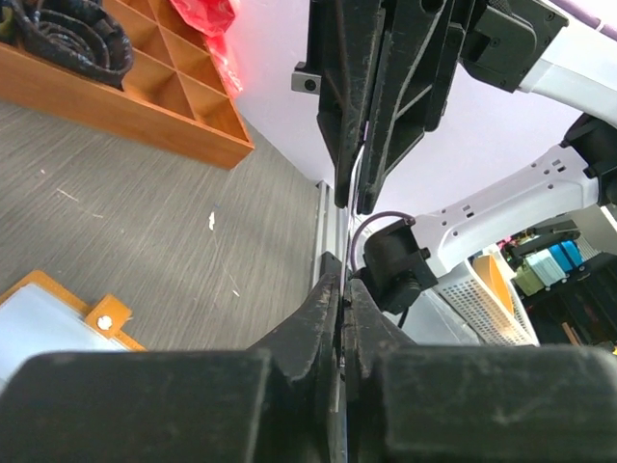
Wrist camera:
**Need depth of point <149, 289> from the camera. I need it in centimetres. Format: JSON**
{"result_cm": 35.6}

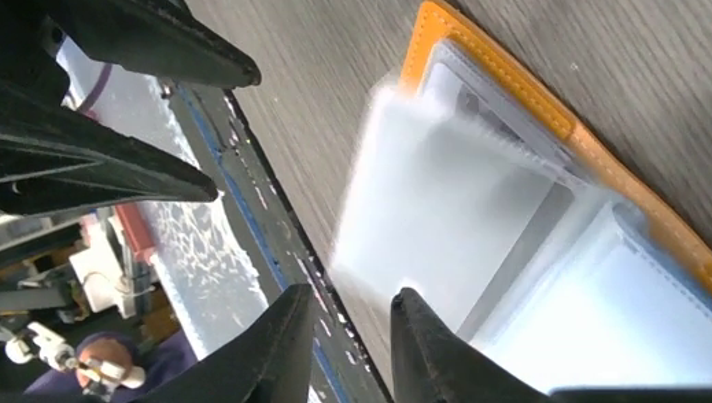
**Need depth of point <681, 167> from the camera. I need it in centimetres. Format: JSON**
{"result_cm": 12.8}

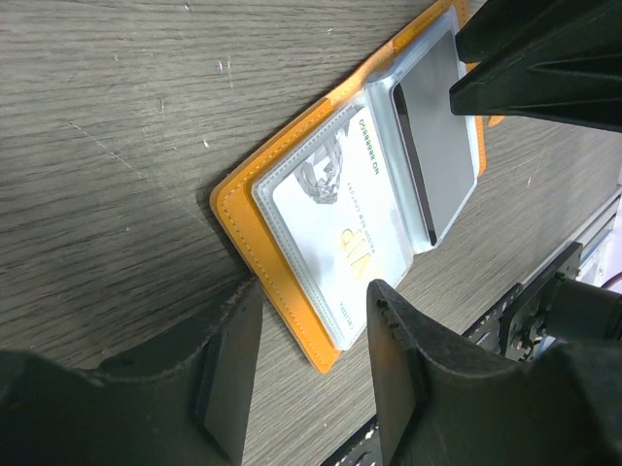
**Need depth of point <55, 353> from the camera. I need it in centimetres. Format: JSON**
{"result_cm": 11.0}

